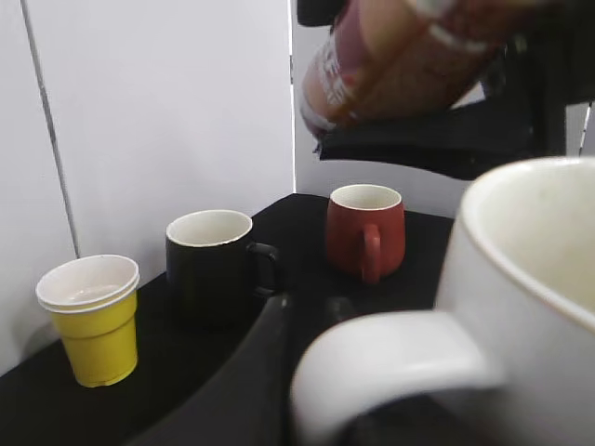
What is the length of the yellow paper cup at its widest or tallest, whichever is longer? Reply in plain English.
Looks like 10.1 cm.

Nearer to camera: the black mug at x=215, y=261, or the red mug at x=364, y=229? Reply in plain English.
That's the black mug.

Roughly how far is the yellow paper cup at x=89, y=317 from the red mug at x=364, y=229 in the actual scene? Reply in plain English.
Around 25.9 cm.

